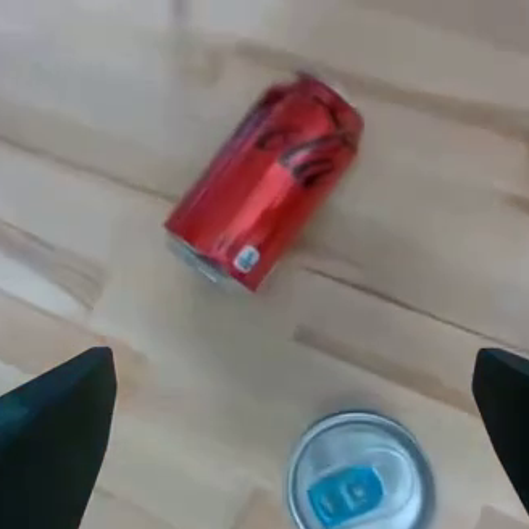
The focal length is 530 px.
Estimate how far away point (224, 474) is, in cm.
32.0
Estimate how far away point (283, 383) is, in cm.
32.2
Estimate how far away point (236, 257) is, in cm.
27.8
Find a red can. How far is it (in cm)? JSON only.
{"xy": [234, 224], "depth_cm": 27.7}
